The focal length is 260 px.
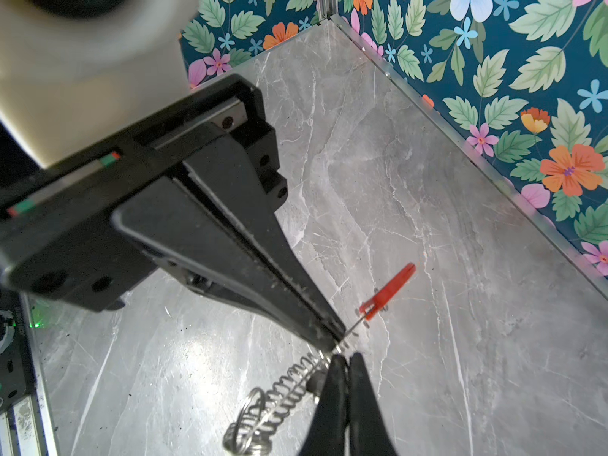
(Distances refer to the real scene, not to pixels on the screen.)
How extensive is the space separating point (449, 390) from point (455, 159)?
33.3cm

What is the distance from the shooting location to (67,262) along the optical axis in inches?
3.50

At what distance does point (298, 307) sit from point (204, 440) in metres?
0.366

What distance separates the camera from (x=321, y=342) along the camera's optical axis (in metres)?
0.092

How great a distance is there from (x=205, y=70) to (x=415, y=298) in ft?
2.079

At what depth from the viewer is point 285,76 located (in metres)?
0.538

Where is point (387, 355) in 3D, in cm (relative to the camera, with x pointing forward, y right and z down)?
(33.9, 11.5, 16.2)

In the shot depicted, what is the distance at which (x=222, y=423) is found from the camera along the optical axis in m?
0.356

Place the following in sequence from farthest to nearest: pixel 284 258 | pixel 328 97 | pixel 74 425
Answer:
pixel 328 97 > pixel 74 425 > pixel 284 258

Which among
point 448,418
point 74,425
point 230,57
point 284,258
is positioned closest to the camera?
point 284,258

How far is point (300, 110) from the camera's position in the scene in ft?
1.648

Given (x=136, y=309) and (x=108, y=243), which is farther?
(x=136, y=309)

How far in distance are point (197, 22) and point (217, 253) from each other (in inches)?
24.67

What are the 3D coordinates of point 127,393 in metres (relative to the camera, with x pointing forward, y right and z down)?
(0.393, -0.230, 0.206)

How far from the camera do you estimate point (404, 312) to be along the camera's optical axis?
0.351 metres

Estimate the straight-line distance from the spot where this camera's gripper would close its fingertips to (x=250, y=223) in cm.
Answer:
5.9

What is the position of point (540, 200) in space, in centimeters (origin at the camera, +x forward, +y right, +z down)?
(36.0, 38.4, -4.2)

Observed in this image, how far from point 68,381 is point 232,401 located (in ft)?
0.757

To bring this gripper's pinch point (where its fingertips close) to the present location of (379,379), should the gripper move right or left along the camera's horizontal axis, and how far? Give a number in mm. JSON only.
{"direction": "right", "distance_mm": 87}

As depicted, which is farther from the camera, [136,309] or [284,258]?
[136,309]

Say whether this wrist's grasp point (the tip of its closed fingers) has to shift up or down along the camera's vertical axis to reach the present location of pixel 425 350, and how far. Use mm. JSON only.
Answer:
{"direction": "down", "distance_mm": 108}

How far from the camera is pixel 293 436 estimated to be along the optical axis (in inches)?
13.15

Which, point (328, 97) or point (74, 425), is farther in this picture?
point (328, 97)

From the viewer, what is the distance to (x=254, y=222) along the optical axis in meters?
0.096

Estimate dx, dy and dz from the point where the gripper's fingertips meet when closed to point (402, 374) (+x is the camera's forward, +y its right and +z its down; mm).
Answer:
(233, 117, 135)

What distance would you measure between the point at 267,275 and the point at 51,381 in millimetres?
495

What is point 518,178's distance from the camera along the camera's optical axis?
0.377m
